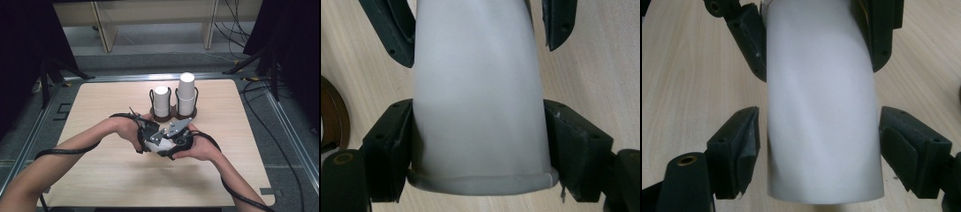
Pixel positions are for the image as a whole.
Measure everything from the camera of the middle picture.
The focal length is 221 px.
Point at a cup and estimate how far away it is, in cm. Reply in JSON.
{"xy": [476, 98], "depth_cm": 6.5}
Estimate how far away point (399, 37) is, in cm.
10.2
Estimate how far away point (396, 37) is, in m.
0.100
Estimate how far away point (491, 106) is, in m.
0.064
